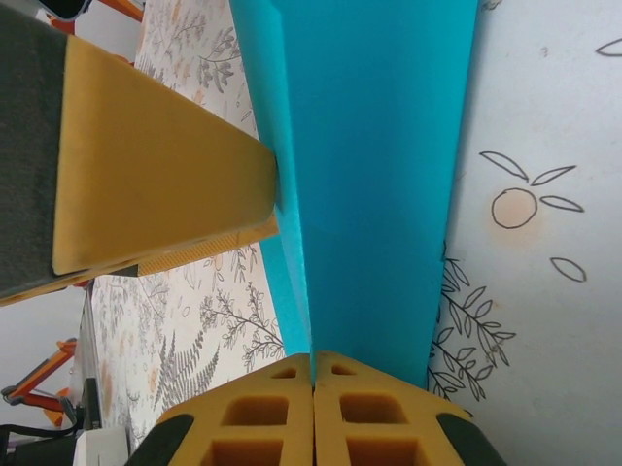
Along the optical axis, what's the offset from the spot at (571, 271) to the spot at (231, 117), in centimeters? Round it.
13 centimeters
How far is the sheet at (379, 176) to the spot at (571, 271), in centimeters? Round it.
4 centimeters
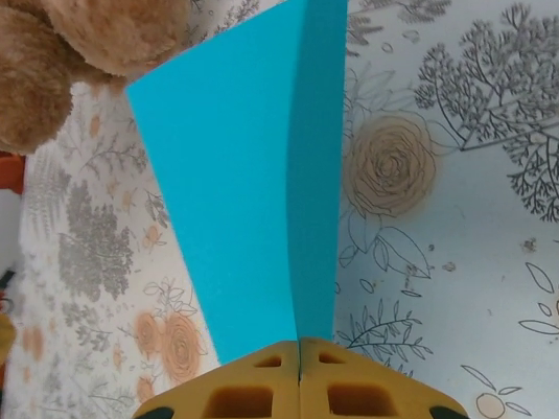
Along the optical axis, what's the offset from the blue sheet at (246, 191) to the spot at (409, 199), in centimeters? Round it.
5 centimeters
How far is the spot at (439, 148) to the spot at (409, 199), in centimeters? Round it.
2 centimeters
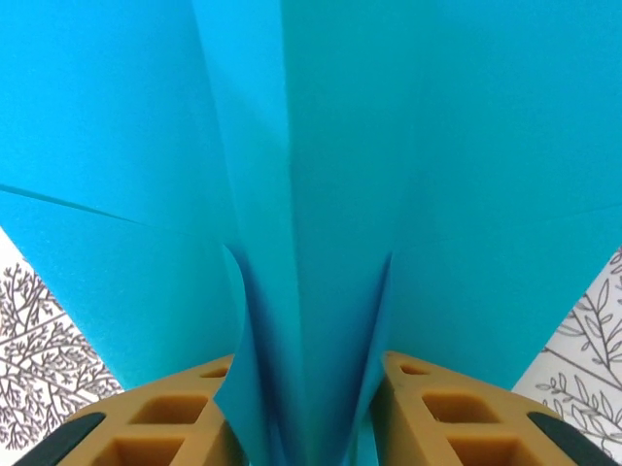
Along the optical axis, what's the offset from the spot at (340, 282) to the spot at (44, 417), in centimeters? Round it.
3 centimeters
How far is the spot at (253, 384) to the spot at (340, 282), in centimeters? Round it.
3 centimeters
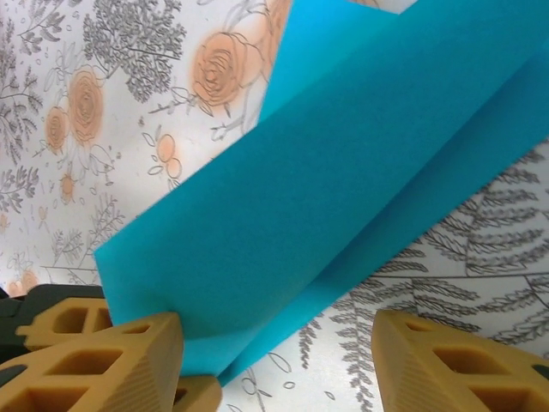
How far is the spot at (354, 196) to the spot at (33, 250), in centimeters? Round it.
27 centimeters
